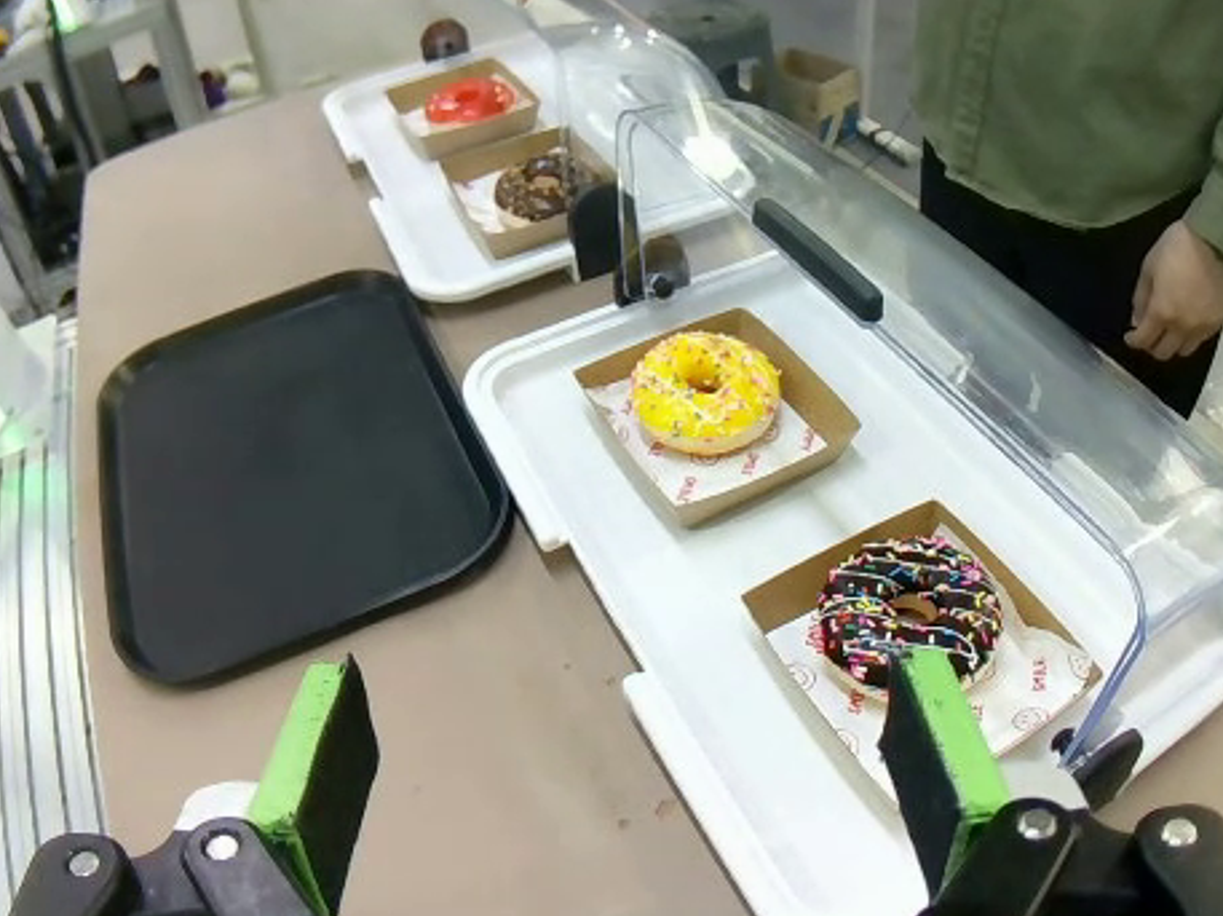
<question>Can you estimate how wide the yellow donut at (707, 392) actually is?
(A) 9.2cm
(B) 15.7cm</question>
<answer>A</answer>
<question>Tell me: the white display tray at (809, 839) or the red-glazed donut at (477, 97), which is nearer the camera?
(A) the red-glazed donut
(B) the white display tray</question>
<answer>B</answer>
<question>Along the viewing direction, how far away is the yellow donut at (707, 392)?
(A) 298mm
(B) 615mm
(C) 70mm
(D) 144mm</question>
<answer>B</answer>
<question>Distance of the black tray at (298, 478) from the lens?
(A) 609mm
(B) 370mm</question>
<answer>A</answer>
